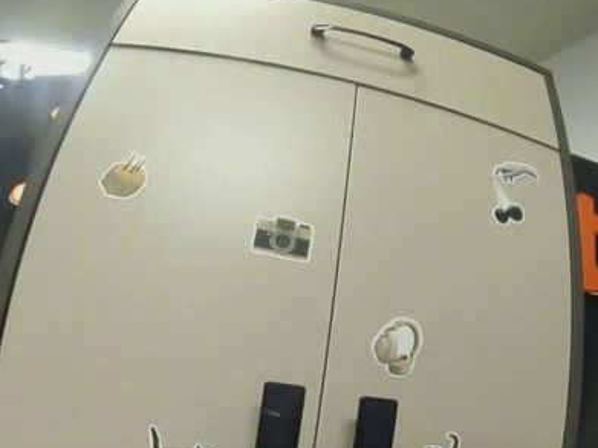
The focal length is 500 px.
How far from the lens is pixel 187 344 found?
1.125ft

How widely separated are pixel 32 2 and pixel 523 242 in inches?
94.80

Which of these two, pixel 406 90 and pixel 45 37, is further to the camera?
pixel 45 37

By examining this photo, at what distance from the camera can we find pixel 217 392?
0.332 m

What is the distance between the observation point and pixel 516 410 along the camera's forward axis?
1.226 feet

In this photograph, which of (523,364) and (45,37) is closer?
(523,364)

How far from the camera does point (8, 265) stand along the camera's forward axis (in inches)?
13.10

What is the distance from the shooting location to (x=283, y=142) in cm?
43.8

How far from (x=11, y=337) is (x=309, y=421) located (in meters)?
0.240

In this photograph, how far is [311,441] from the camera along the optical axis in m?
0.330

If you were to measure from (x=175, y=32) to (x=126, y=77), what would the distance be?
8.5 cm

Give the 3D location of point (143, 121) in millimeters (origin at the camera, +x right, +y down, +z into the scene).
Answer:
(-137, -110, 419)

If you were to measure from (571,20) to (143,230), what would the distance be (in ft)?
7.299

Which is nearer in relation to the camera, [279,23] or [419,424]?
[419,424]

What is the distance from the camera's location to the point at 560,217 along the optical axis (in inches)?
18.76

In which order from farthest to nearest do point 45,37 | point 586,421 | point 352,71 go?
point 45,37, point 586,421, point 352,71

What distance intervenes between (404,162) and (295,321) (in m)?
0.204

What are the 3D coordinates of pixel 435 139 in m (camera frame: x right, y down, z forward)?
(0.135, -0.101, 0.478)

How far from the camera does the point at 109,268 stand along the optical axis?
1.163 ft

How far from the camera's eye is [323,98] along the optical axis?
1.550 ft

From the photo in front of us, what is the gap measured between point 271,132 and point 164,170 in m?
0.105

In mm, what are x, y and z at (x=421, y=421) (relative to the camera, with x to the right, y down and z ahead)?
(100, 176, 353)

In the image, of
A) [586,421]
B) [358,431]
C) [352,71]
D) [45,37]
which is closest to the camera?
[358,431]
